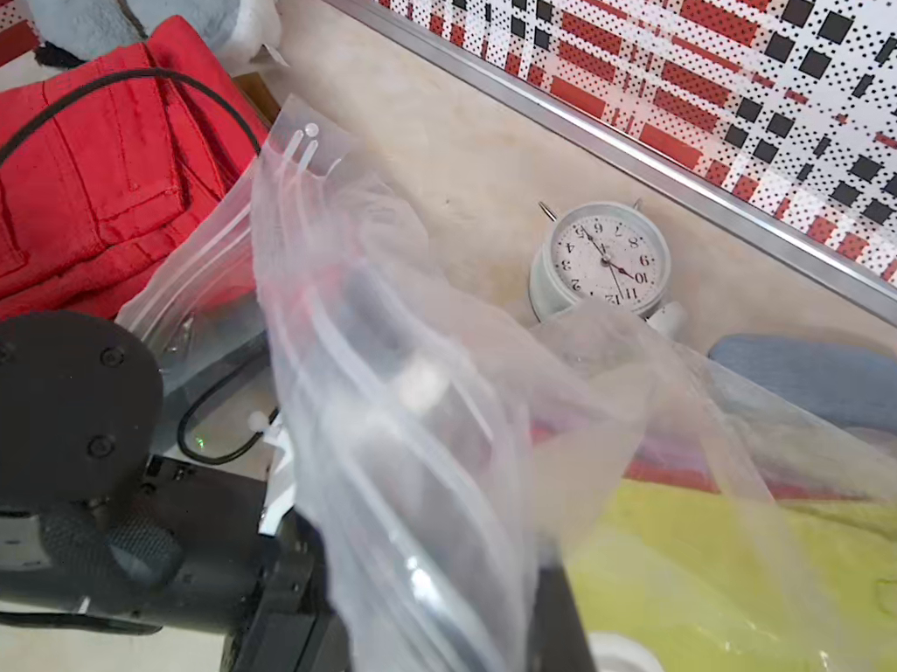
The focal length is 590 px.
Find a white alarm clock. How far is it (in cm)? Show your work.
Position in the image: (601, 257)
Edges: (532, 262), (669, 257)
Size in the image = sqrt((669 - 532)^2 + (262 - 257)^2) = 137 px
Real size ≈ 11.3 cm
Distance = focal length * real size / size in the image = 590 * 11.3 / 137 = 48.7 cm
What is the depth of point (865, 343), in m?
0.526
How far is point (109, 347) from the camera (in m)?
0.196
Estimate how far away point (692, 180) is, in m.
0.612
